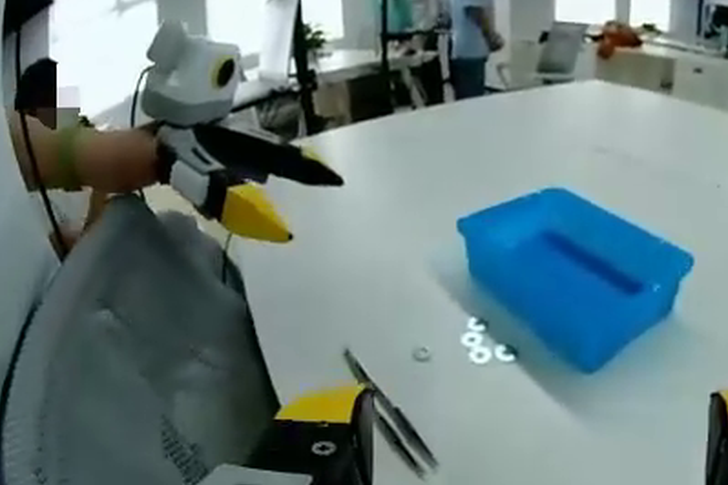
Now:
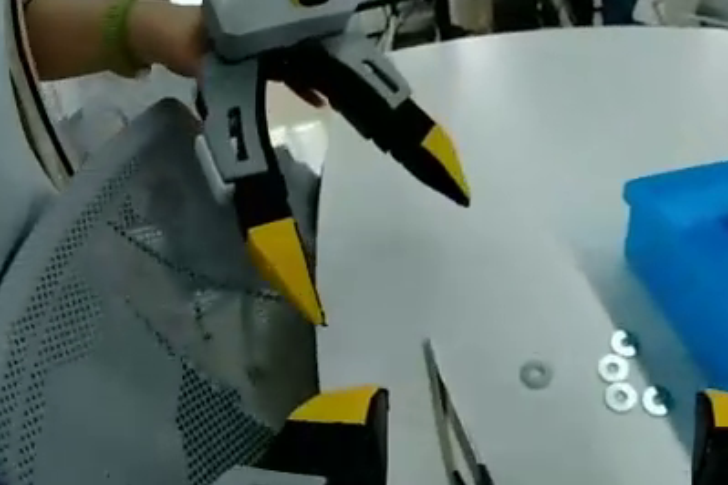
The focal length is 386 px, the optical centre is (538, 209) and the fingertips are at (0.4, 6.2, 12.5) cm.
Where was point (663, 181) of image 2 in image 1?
[486, 214]
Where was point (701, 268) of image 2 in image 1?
[524, 267]
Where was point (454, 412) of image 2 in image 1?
[373, 383]
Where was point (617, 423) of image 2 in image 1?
[482, 371]
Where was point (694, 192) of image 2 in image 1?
[513, 218]
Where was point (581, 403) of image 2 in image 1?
[455, 364]
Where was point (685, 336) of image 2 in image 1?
[517, 311]
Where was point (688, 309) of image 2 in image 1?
[517, 294]
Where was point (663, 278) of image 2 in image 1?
[497, 278]
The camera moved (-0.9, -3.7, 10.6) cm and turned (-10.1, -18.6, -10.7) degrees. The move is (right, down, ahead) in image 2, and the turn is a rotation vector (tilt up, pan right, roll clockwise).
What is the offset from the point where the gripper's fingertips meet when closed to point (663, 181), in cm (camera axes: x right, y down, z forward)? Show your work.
In image 1: (486, 214)
Lens distortion: too large to triangulate
Depth ≈ 22.8 cm
Right of the camera ≈ 7.7 cm
Down from the camera ≈ -1.7 cm
From the fingertips = (right, down, depth) - fingertips = (7.7, -1.7, 22.8) - (0.4, 6.2, 12.5) = (7.3, -7.9, 10.3) cm
Between the fingers? no
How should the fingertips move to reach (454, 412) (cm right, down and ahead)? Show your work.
In image 1: (373, 383)
Lens distortion: significant, but it mostly cancels in the depth
Without the rotation = (373, 383) rotated by (10.1, 18.6, 10.7) degrees = (493, 278)
Disparity in y = 278 - 412 = -134 px
Pixels from centre = 278 - 209 = 69 px
Depth = (focal length · move down - pixels from centre · move ahead) / disparity = (386 · (-3.7) - 69 · 10.6) / (-134) = (-1428.2 - 731.4) / (-134) = -2159.6 / (-134) = 16.1 cm
Right of the camera ≈ -3.9 cm
Down from the camera ≈ 9.6 cm
From the fingertips = (right, down, depth) - fingertips = (-3.9, 9.6, 16.1) - (0.4, 6.2, 12.5) = (-4.3, 3.4, 3.6) cm
Between the fingers? no
